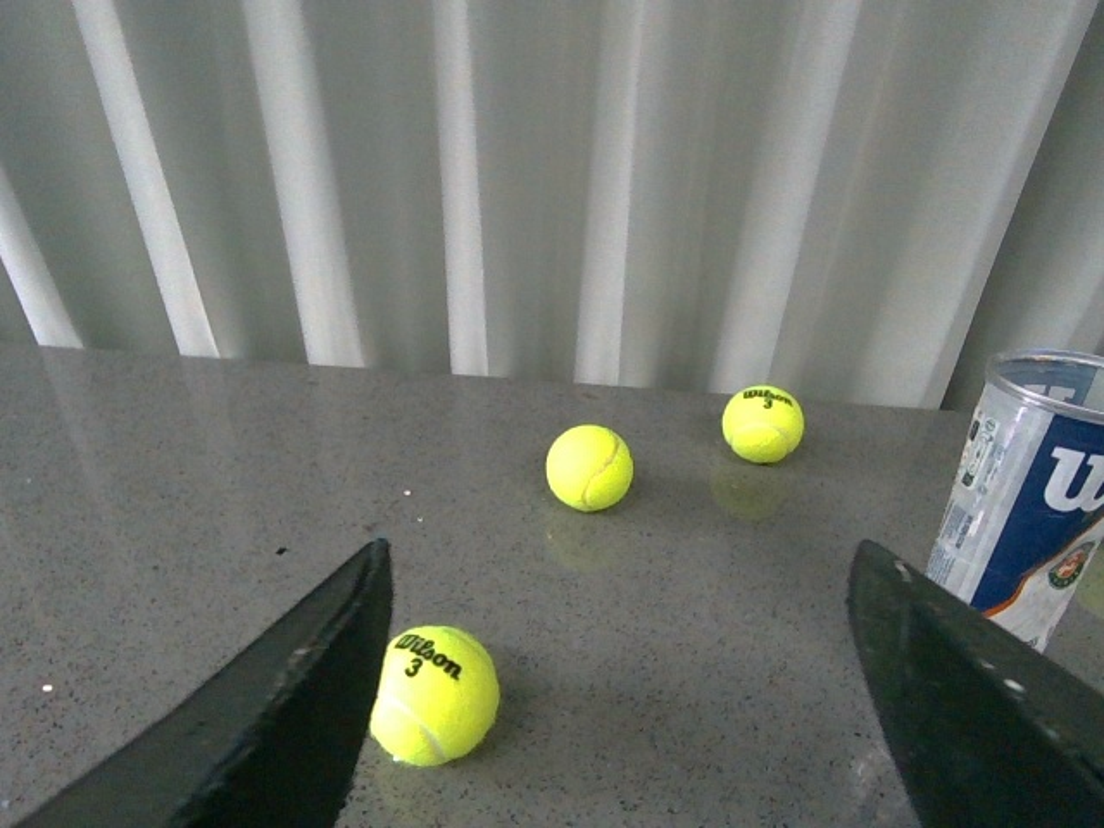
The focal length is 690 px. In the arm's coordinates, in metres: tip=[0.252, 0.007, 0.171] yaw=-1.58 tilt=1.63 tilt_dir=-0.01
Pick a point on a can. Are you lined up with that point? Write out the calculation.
Can: pixel (1037, 501)
Where the gripper would land if it went straight down: below the image
Error right in the image ≈ 0.214 m
Error up in the image ≈ 0.179 m
Image right, in the arm's axes = (cos(yaw), sin(yaw)) = (cos(-1.58), sin(-1.58)) = (-0.009, -1.000)
Image up, in the arm's axes = (-sin(yaw), cos(yaw)) = (1.000, -0.009)
Move = error right * image right + error up * image up = 0.214 * (-0.009, -1.000) + 0.179 * (1.000, -0.009) = (0.177, -0.216) m
Goal = tip + move = (0.252, 0.007) + (0.177, -0.216) = (0.429, -0.209) m
Distance to move = sqrt(0.177^2 + (-0.216)^2) = 0.279 m
Lined up (within 0.02 m)? 0.279 >= 0.02, so no
